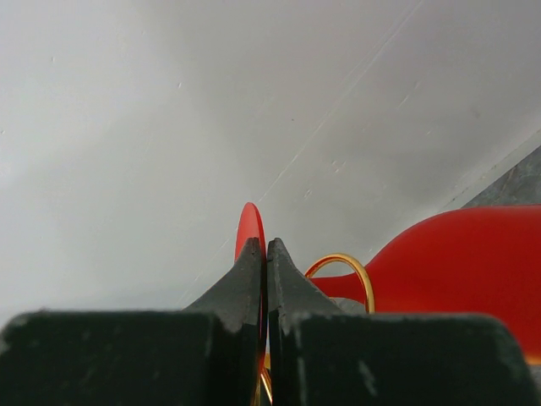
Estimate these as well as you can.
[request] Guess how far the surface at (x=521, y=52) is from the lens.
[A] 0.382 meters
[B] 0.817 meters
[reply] [A] 0.382 meters
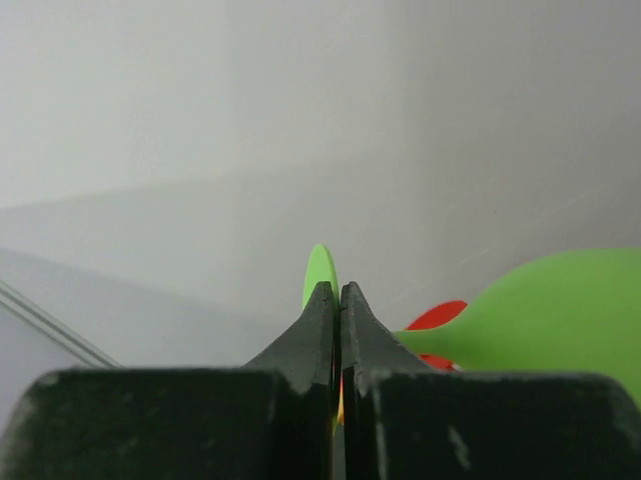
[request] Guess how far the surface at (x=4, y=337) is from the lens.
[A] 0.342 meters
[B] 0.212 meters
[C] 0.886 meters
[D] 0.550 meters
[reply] [C] 0.886 meters
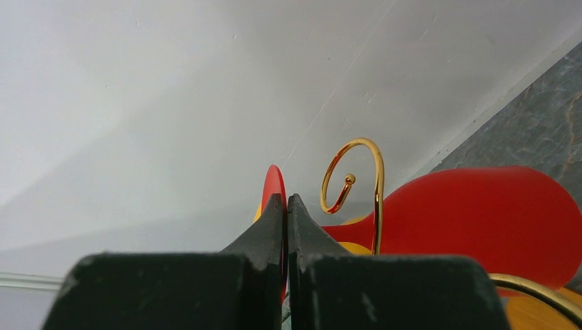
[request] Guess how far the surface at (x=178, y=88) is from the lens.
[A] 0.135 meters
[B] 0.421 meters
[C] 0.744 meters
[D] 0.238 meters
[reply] [B] 0.421 meters
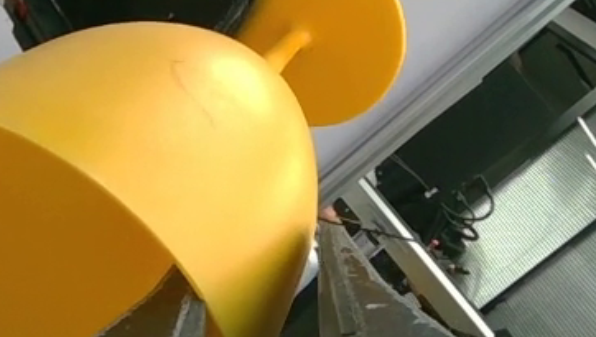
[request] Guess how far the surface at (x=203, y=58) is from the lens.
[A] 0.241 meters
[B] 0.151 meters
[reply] [B] 0.151 meters
